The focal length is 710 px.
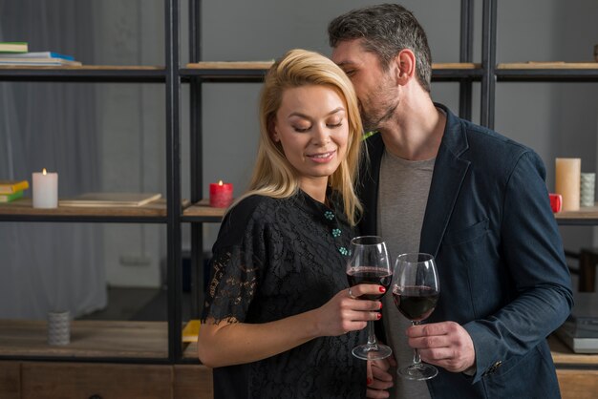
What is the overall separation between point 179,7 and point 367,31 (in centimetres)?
97

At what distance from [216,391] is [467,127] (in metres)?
0.85

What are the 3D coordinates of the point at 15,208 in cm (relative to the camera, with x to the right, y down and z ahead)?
(-104, 3, 262)

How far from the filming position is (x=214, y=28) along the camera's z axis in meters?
5.99

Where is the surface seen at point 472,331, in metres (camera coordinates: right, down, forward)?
(0.35, 0.26, 1.42)

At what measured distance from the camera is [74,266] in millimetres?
5473

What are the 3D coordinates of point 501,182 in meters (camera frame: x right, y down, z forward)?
(0.45, -0.04, 1.57)

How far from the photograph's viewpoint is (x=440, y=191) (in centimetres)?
164

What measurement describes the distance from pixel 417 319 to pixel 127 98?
5224 mm

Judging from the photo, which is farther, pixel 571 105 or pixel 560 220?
pixel 571 105

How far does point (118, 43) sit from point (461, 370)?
211 inches

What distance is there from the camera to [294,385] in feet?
4.99

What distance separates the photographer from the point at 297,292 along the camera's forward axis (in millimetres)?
1501

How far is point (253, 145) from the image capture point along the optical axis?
6145 mm

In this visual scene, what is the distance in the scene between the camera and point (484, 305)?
1612mm

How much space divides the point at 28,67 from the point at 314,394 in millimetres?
1679

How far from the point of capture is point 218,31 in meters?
6.00

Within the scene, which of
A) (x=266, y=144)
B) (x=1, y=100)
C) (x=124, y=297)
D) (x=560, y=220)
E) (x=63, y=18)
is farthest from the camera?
(x=124, y=297)

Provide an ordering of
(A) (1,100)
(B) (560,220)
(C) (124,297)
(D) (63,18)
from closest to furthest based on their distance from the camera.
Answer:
(B) (560,220), (A) (1,100), (D) (63,18), (C) (124,297)

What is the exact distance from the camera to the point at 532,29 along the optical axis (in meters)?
5.84

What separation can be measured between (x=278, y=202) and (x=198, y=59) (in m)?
1.46

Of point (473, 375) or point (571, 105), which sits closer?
point (473, 375)

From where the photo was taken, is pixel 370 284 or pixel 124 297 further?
pixel 124 297
